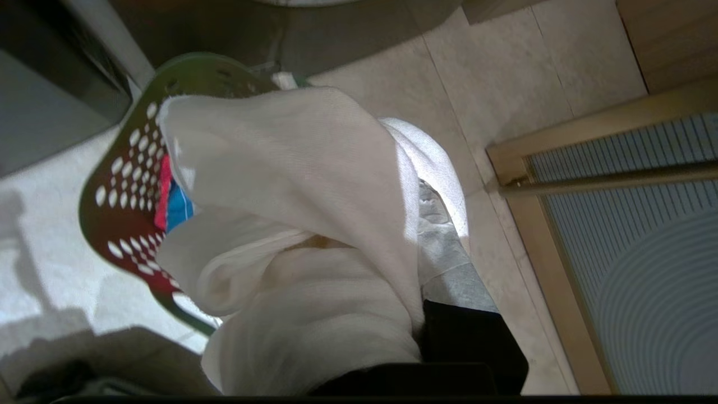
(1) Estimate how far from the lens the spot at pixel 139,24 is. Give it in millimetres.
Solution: 404
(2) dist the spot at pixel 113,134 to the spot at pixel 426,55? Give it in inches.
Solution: 25.9
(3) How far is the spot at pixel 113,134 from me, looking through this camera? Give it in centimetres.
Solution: 64.8
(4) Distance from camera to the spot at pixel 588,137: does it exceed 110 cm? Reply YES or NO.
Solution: NO.
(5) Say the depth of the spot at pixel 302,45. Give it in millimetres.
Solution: 589
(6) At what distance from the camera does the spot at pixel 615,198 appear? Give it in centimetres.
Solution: 62.0
